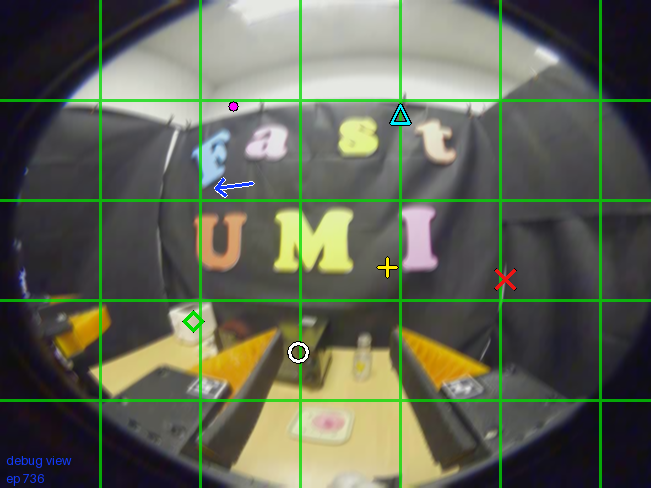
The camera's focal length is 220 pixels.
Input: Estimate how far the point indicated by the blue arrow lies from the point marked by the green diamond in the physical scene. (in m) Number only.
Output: 0.765
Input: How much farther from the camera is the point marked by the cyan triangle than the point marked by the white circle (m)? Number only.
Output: 0.476
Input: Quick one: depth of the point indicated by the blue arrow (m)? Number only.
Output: 1.019
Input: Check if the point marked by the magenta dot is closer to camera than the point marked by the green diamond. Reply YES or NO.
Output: NO
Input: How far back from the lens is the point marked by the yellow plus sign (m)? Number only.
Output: 0.893
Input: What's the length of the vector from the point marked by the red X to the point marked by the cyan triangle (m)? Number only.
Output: 1.159
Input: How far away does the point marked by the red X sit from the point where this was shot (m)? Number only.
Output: 0.762
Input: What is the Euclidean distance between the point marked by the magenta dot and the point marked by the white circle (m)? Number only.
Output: 1.630
